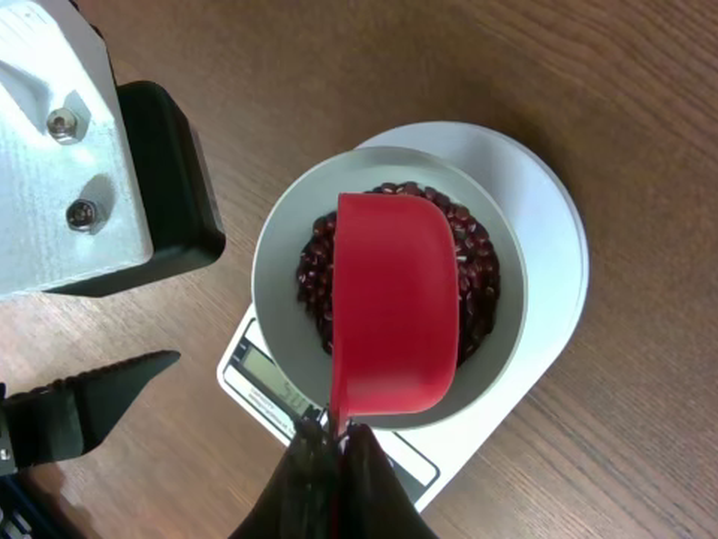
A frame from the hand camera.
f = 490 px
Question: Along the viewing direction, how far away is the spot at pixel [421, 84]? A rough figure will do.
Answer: Around 28 cm.

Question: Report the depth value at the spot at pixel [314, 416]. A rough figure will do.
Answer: Around 29 cm.

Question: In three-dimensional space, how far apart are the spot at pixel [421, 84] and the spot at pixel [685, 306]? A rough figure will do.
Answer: Around 18 cm.

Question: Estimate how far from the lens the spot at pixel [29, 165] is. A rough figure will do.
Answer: Around 10 cm.

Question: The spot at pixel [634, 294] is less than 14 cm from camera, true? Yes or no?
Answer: No.

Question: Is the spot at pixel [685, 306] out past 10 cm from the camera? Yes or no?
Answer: Yes.

